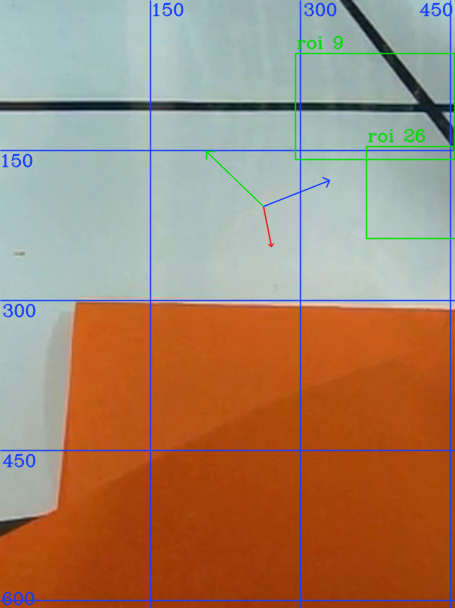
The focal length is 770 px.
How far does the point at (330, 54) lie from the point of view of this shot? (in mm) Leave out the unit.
195
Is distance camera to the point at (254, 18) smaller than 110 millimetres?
Nope.
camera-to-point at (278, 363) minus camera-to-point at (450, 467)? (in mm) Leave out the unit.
22
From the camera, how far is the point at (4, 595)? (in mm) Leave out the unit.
71
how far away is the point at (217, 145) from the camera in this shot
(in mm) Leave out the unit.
156
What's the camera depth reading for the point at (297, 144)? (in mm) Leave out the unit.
158
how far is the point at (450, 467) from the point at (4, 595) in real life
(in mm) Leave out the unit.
49
